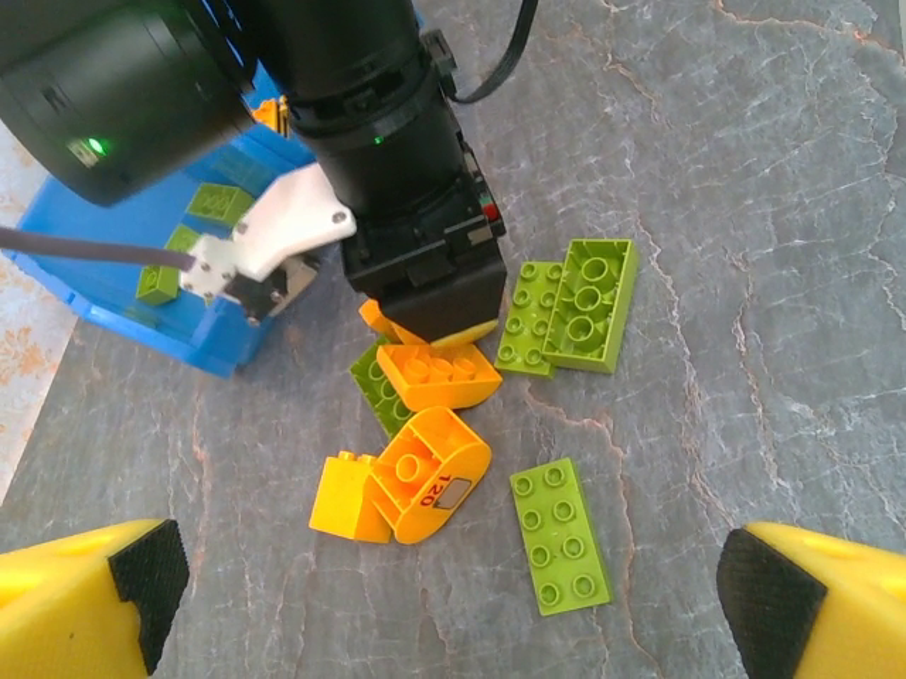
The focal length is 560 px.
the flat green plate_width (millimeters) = 31
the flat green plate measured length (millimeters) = 64
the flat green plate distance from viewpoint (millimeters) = 249
